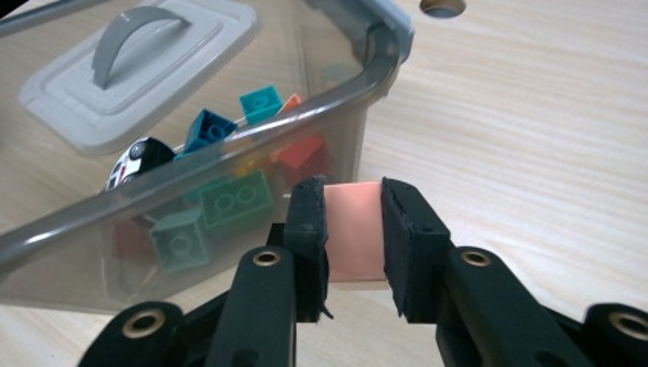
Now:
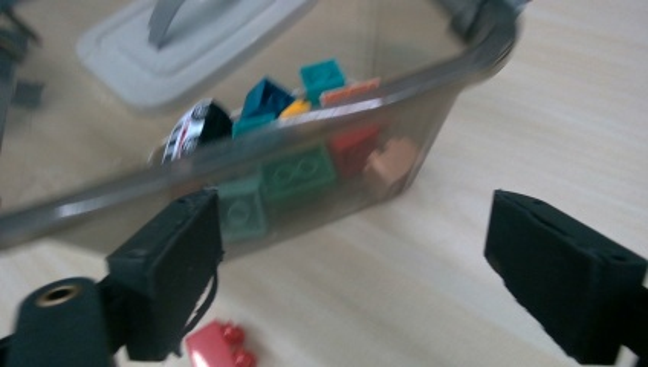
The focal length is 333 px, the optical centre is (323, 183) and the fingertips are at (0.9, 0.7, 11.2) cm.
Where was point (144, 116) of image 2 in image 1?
[90, 156]
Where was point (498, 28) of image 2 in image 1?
[379, 53]
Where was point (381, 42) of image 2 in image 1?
[309, 66]
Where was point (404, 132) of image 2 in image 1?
[331, 148]
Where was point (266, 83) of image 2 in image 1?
[205, 113]
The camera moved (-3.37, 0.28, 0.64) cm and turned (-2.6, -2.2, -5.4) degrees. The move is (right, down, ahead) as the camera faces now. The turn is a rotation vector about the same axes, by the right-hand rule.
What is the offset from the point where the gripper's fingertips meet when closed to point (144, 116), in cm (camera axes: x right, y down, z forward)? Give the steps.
In image 1: (90, 156)
Lens distortion: small
Without the rotation = (90, 156) rotated by (2.6, 2.2, 5.4) degrees = (111, 121)
Disparity in x = 111 - 144 = -33 px
Pixels from centre = 111 - 323 = -212 px
Depth = (focal length * move right - pixels from centre * move ahead) / disparity = (333 * (-3.37) - (-212) * 0.64) / (-33) = (-1122.21 - (-135.68)) / (-33) = -986.53 / (-33) = 29.9 cm
Right of the camera = (x - centre x) * depth / focal length = (144 - 323) * 29.9 / 333 = -16.1 cm
Down from the camera = (y - centre y) * depth / focal length = (116 - 183) * 29.9 / 333 = -6.0 cm
From the fingertips = (right, down, depth) - fingertips = (-16.1, -6.0, 29.9) - (0.9, 0.7, 11.2) = (-17.0, -6.7, 18.7) cm
If I closed now, would that point be between the fingertips? no
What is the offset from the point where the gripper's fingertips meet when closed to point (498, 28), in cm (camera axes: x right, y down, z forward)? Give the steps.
In image 1: (379, 53)
Lens distortion: small
Without the rotation = (379, 53) rotated by (2.6, 2.2, 5.4) degrees = (406, 41)
Disparity in x = 406 - 498 = -92 px
Pixels from centre = 406 - 323 = 83 px
Depth = (focal length * move right - pixels from centre * move ahead) / disparity = (333 * (-3.37) - 83 * 0.64) / (-92) = (-1122.21 - 53.12) / (-92) = -1175.33 / (-92) = 12.8 cm
Right of the camera ≈ 6.9 cm
Down from the camera ≈ -6.0 cm
From the fingertips = (right, down, depth) - fingertips = (6.9, -6.0, 12.8) - (0.9, 0.7, 11.2) = (6.0, -6.7, 1.6) cm
If I closed now, would that point be between the fingertips? no
